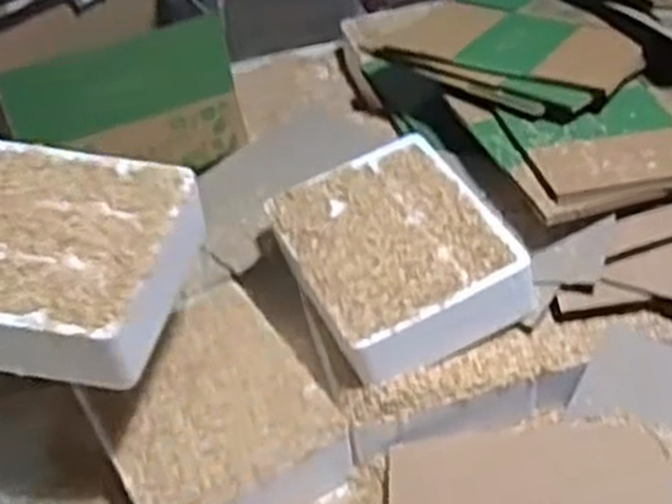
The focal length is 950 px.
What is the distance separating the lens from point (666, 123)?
97.9 centimetres

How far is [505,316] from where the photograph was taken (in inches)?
33.69

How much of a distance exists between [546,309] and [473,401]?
0.120 m

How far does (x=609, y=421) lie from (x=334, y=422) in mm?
244

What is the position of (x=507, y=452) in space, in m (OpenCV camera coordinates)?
(0.166, 0.194, 0.902)

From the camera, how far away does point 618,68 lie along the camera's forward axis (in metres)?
1.045

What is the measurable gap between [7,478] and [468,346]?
437 millimetres

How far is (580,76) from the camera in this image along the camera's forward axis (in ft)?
3.414

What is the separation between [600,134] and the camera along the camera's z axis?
0.964 meters

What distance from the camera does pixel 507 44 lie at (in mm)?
1119

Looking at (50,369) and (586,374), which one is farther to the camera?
(586,374)

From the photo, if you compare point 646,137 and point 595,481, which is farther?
point 646,137

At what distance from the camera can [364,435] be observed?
0.835 m

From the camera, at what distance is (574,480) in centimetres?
86.1

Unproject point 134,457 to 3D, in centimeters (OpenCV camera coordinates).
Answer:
(-16.7, 17.4, 83.2)

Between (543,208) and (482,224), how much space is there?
0.064m

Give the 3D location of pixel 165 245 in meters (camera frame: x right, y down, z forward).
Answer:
(-0.130, -0.005, 0.766)

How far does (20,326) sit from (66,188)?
0.451ft

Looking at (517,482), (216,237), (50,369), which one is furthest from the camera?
(216,237)

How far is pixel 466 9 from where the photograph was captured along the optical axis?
117.1cm

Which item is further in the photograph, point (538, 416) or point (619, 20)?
point (619, 20)

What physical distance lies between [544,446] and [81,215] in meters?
0.457

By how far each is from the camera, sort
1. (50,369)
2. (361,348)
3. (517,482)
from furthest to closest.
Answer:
(517,482)
(361,348)
(50,369)
